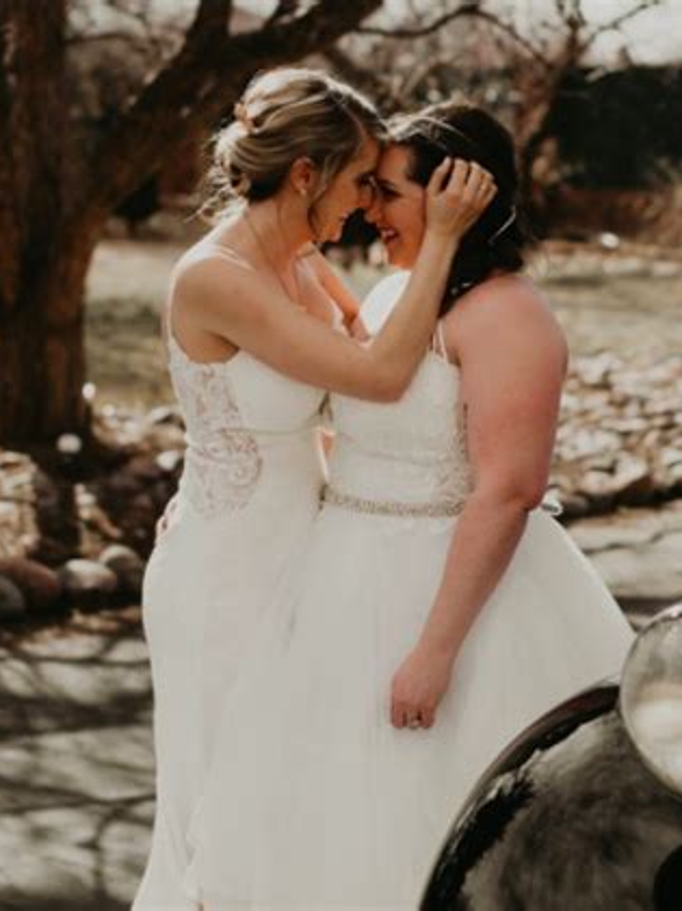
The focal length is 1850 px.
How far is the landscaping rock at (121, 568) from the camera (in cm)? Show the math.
Edges: (108, 546), (139, 593)
Actual size ≈ 21.7 cm
Size in pixels = √((139 − 108)² + (593 − 546)²) = 56 px
Distance from the camera = focal length × actual size / size in pixels = 1850 × 21.7 / 56 = 716.9 cm
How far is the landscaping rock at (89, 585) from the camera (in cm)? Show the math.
Edges: (63, 581), (118, 581)
Actual size ≈ 20.6 cm
Size in pixels = 118 − 63 = 55 px
Distance from the camera = focal length × actual size / size in pixels = 1850 × 20.6 / 55 = 692.9 cm
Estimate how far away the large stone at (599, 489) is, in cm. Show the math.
Edges: (597, 471), (597, 511)
Actual size ≈ 18.9 cm
Size in pixels = 511 − 471 = 40 px
Distance from the camera = focal length × actual size / size in pixels = 1850 × 18.9 / 40 = 874.1 cm
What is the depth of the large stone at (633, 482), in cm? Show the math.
Edges: (629, 457), (629, 505)
Actual size ≈ 23.1 cm
Size in pixels = 505 − 457 = 48 px
Distance from the camera = focal length × actual size / size in pixels = 1850 × 23.1 / 48 = 890.3 cm
